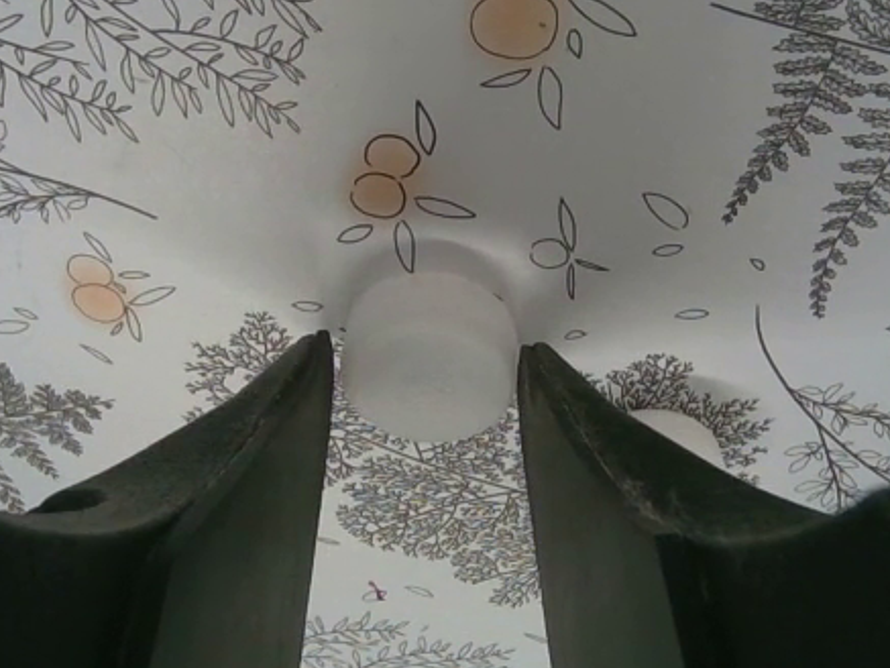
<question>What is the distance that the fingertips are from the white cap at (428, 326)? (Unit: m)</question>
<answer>0.013 m</answer>
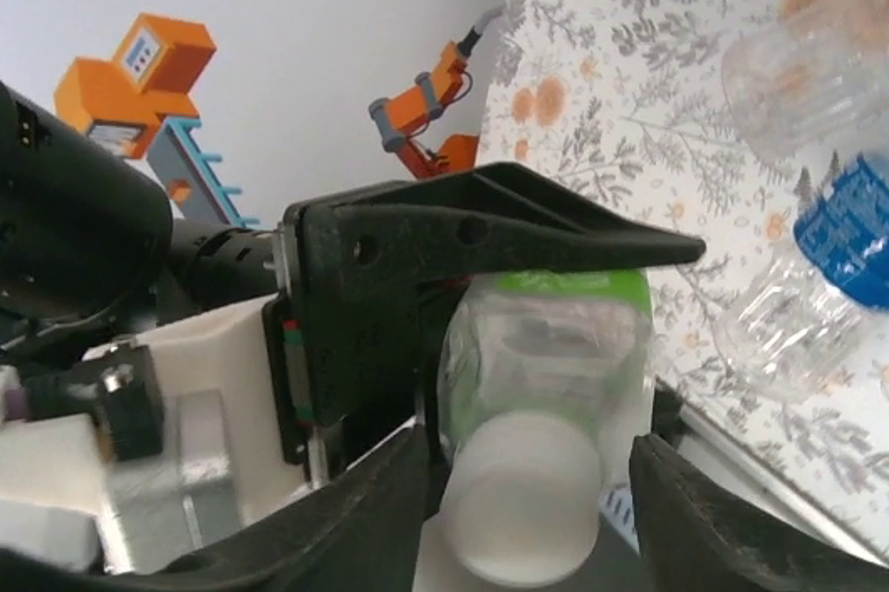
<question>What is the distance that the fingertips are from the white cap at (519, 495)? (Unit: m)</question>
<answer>0.022 m</answer>
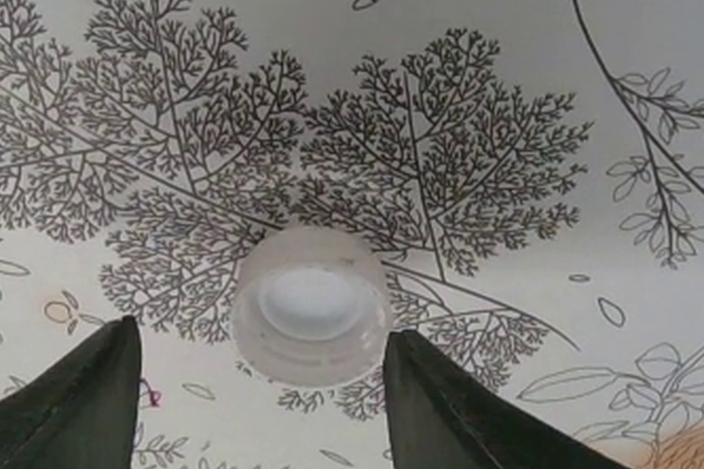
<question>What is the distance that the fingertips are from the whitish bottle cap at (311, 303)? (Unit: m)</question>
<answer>0.018 m</answer>
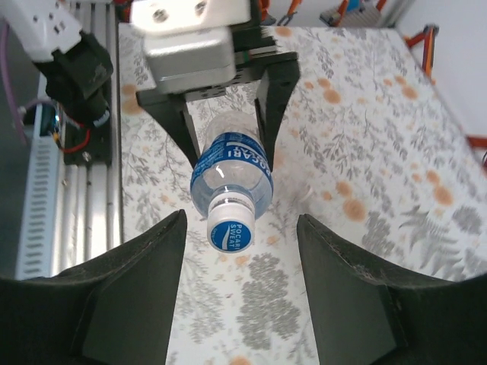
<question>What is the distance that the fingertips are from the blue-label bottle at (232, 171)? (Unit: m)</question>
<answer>0.064 m</answer>
